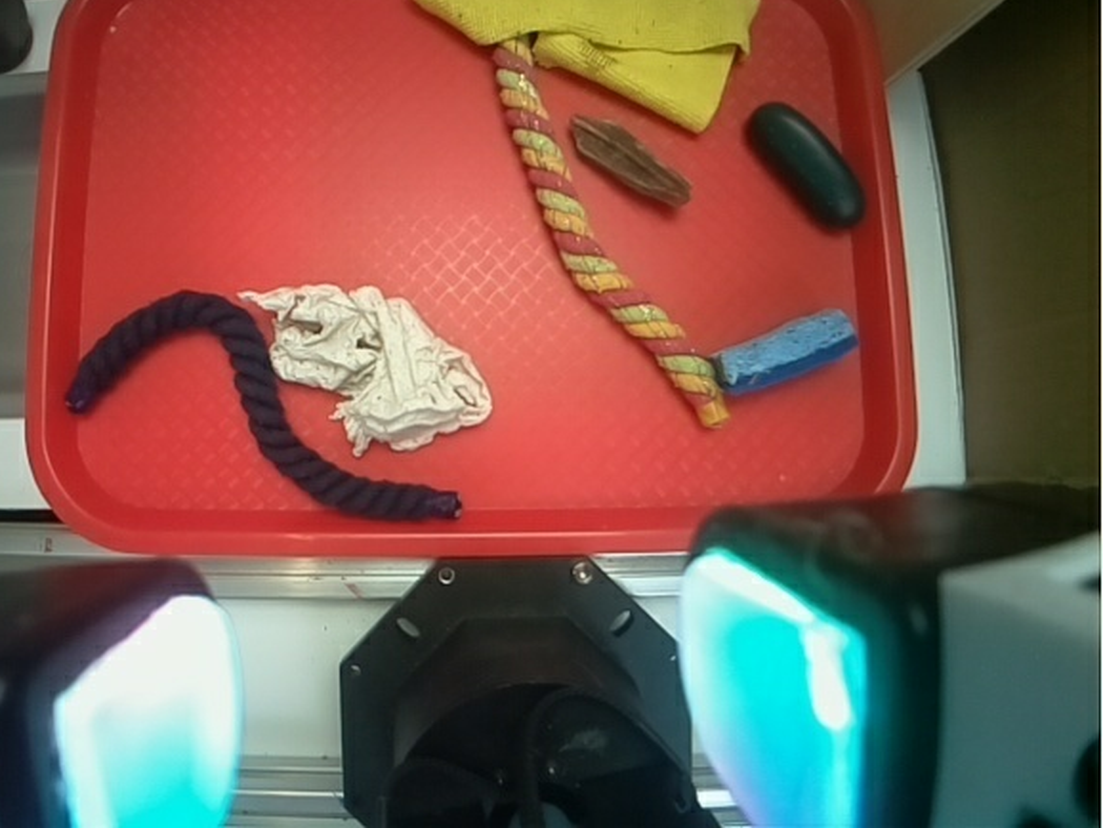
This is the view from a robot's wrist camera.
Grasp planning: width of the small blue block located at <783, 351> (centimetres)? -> Probably around 2.4 centimetres.
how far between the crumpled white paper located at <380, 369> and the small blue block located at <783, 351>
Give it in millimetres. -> They're about 177 millimetres apart.
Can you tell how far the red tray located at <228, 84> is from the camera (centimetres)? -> About 29.4 centimetres from the camera.
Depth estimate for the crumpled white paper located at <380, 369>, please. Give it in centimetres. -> That's 26.8 centimetres.
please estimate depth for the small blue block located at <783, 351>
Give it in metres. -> 0.275 metres from the camera.
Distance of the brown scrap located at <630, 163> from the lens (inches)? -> 11.2 inches or so.
